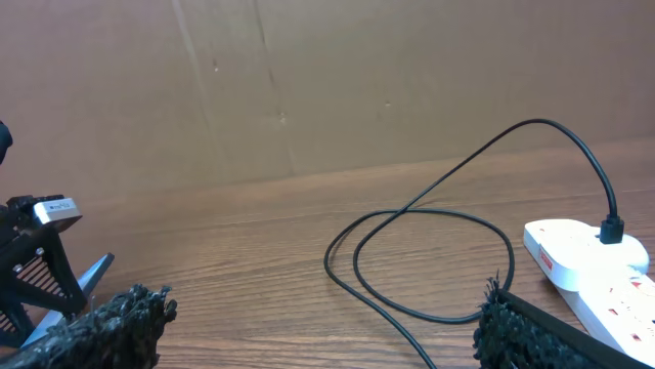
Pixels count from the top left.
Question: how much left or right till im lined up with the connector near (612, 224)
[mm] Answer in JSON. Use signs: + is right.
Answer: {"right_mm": 230}

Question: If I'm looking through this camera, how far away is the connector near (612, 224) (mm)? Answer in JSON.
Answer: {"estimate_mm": 264}

